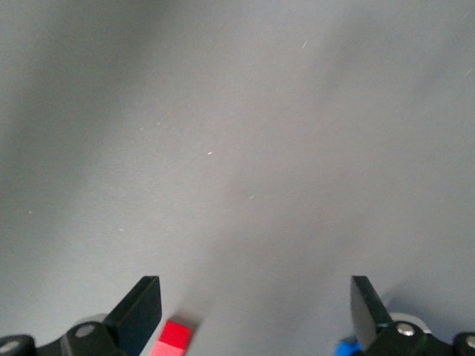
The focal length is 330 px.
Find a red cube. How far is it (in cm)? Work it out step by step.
Position in the image: (168, 350)
Edges: (157, 339), (184, 352)
Apparent span = √((184 − 157)² + (352 − 339)²) = 30 px
Real span ≈ 3.9 cm
Depth = focal length × real span / apparent span = 330 × 3.9 / 30 = 42.9 cm
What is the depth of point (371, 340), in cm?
11.5
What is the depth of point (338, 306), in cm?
43.0
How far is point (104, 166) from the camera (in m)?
0.37
